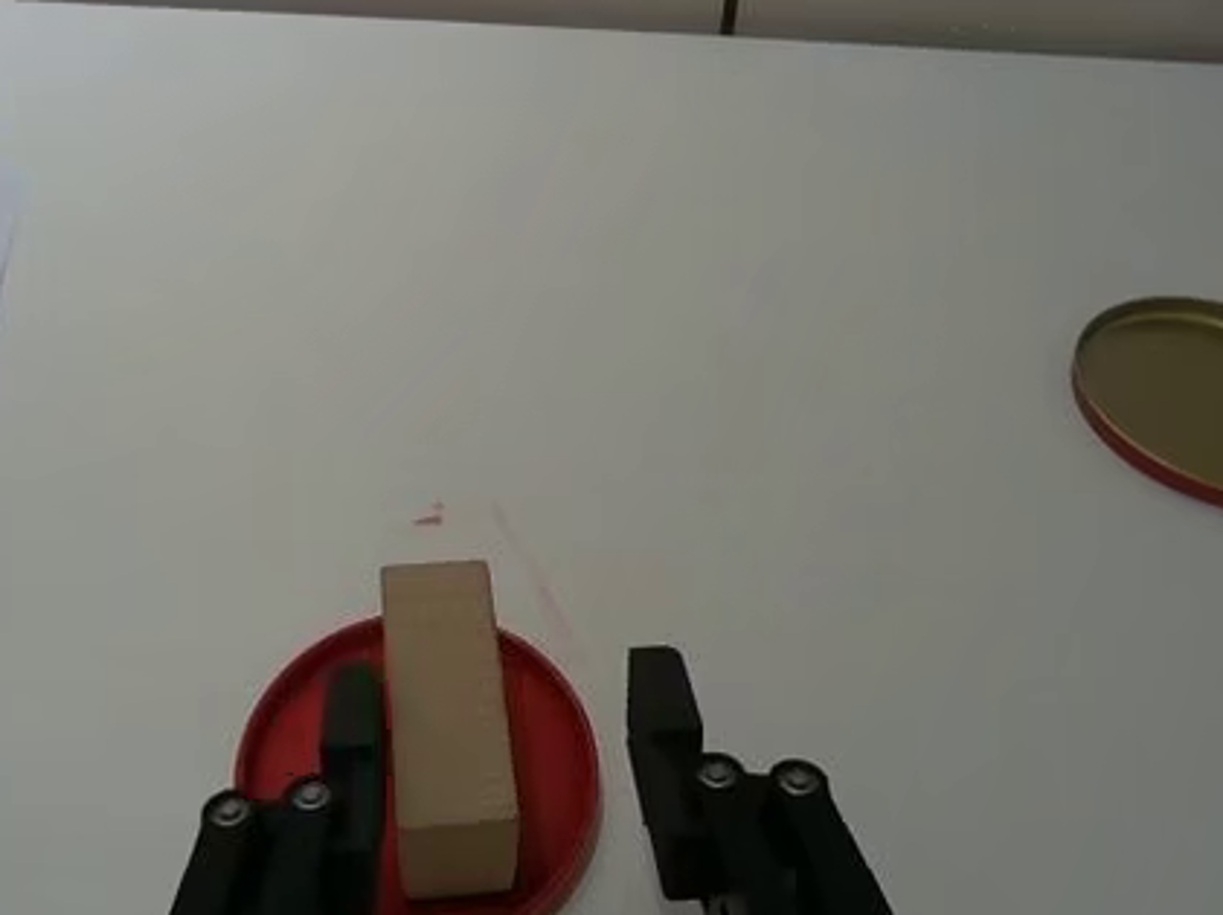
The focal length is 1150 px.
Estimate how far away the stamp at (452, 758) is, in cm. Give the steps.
Physical span ≈ 5.3 cm
Opposite edges: (440, 564), (462, 895)
Apparent span = sqrt((462 - 440)^2 + (895 - 564)^2) = 332 px
Depth = focal length * physical span / apparent span = 1150 * 5.3 / 332 = 18.4 cm
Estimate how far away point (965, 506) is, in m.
0.255
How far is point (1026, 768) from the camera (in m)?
0.215
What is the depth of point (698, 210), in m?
0.316
